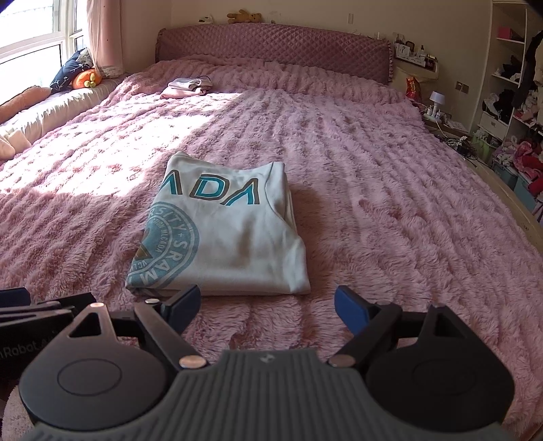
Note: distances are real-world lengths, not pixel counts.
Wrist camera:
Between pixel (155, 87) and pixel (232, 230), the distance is 1488 millimeters.
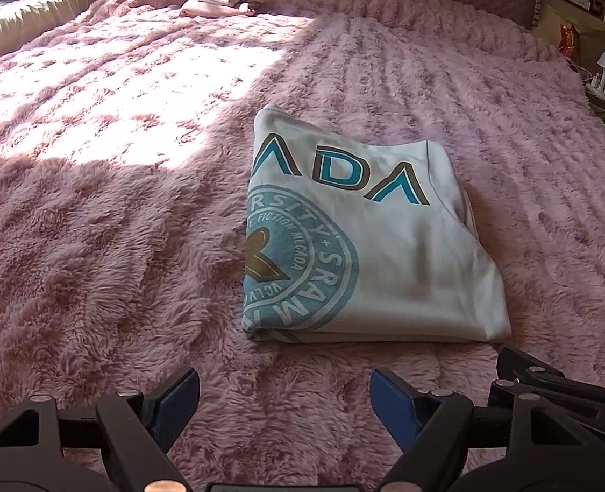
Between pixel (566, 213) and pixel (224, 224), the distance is 506 millimeters.
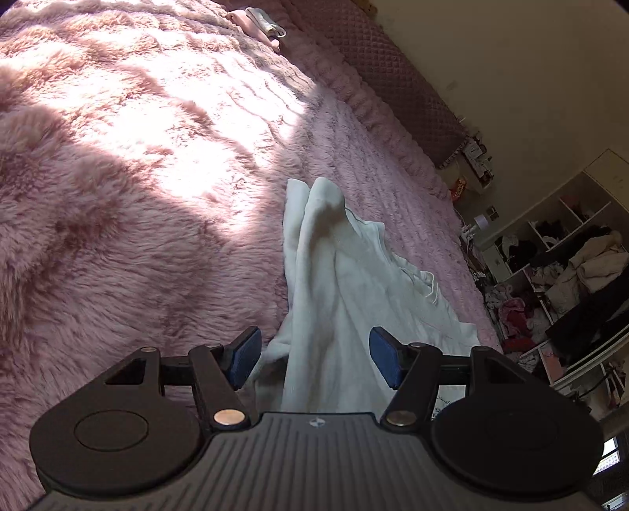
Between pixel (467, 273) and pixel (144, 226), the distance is 1184 millimeters.
